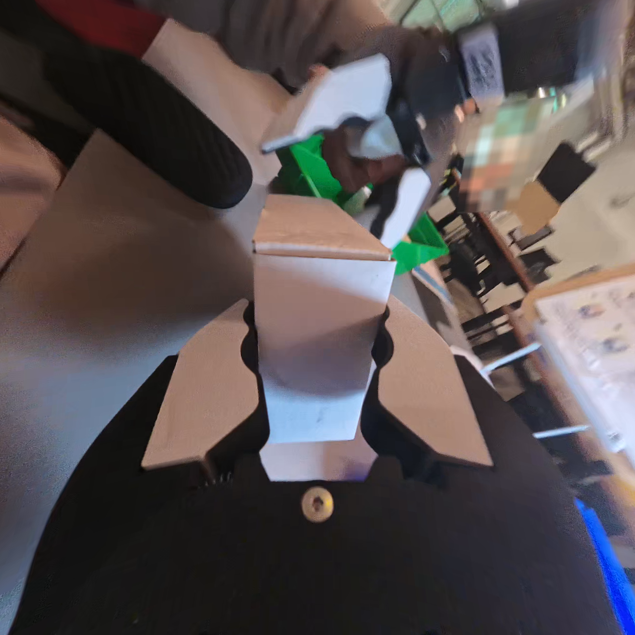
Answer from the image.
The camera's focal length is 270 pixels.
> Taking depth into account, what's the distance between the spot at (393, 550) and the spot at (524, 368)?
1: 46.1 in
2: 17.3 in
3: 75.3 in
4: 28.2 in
3
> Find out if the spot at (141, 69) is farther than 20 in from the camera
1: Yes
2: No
2
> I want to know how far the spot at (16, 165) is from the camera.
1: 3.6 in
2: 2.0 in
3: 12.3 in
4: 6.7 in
4
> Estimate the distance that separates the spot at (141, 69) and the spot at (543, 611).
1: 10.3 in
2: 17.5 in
2
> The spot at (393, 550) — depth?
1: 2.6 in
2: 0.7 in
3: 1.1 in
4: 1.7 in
4
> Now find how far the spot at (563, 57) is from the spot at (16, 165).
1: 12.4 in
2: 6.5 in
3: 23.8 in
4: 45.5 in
1
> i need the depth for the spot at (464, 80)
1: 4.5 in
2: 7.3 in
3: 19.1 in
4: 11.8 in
2
